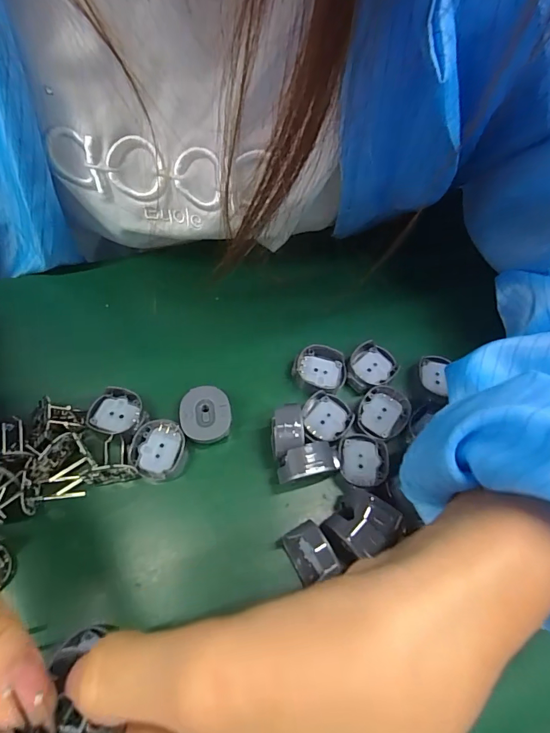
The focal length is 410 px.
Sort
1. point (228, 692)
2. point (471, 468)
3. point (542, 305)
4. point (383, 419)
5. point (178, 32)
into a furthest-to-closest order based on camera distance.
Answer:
point (383, 419) → point (542, 305) → point (178, 32) → point (471, 468) → point (228, 692)

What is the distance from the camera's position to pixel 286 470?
0.624ft

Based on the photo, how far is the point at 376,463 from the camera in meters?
0.205

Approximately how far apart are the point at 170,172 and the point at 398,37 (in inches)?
4.42

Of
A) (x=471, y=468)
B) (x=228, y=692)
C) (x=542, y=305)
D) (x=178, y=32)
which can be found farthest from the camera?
(x=542, y=305)

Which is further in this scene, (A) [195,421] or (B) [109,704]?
(A) [195,421]

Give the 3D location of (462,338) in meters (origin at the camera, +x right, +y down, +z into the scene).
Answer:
(0.101, -0.015, 0.223)

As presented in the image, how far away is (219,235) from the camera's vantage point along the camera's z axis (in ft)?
0.713

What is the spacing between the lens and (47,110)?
0.583ft

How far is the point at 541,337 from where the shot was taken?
0.159 metres

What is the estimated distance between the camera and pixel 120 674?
9.0 cm

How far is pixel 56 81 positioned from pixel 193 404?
0.147 m

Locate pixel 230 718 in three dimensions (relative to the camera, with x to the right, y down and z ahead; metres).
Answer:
(-0.008, 0.066, 0.078)

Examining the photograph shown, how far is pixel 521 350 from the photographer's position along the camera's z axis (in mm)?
163

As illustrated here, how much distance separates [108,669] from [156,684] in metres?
0.016

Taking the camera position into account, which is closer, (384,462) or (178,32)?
(178,32)

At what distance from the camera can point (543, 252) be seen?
184mm

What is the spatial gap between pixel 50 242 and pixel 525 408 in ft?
0.771

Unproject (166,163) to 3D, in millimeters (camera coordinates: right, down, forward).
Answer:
(-51, -96, 195)

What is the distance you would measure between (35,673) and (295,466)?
113 mm

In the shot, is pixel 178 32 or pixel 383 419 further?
pixel 383 419

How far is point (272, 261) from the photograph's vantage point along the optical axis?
25.4 centimetres

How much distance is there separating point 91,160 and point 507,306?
0.697 ft
